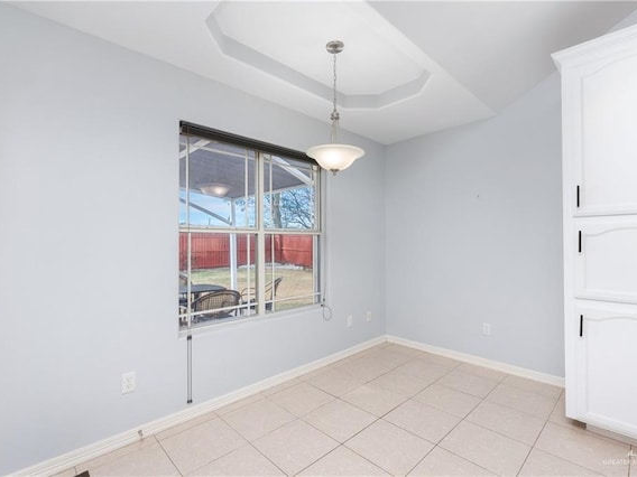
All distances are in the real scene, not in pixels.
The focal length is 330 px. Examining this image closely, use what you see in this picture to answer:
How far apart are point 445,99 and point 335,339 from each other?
2546 mm

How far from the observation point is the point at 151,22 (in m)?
1.87

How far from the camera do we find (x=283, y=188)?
324 cm

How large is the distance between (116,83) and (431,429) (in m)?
3.04

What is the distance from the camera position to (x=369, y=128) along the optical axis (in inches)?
143

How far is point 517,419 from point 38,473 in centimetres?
298

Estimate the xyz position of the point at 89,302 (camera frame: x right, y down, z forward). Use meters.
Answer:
(-1.37, 0.38, 1.94)

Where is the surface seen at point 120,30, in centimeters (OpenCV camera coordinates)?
(-117, -123, 193)

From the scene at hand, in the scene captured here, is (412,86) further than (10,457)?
Yes

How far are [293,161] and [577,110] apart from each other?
219 centimetres

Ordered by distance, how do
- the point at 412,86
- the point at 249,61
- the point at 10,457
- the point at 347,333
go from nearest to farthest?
the point at 10,457 < the point at 249,61 < the point at 412,86 < the point at 347,333

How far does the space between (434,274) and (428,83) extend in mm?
2023

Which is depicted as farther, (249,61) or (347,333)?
(347,333)

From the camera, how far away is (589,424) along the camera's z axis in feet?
7.29

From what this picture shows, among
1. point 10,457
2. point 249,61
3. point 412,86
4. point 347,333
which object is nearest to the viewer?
point 10,457

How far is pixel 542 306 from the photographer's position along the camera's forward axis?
3.08m

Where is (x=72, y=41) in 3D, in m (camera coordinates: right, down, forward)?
(-1.43, -1.14, 1.89)

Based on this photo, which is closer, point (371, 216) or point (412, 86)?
point (412, 86)

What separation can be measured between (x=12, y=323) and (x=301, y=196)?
2382 millimetres

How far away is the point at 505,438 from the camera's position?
7.08 feet

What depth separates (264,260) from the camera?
3.03 m

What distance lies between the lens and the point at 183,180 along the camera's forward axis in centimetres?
247

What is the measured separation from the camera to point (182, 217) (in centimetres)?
246
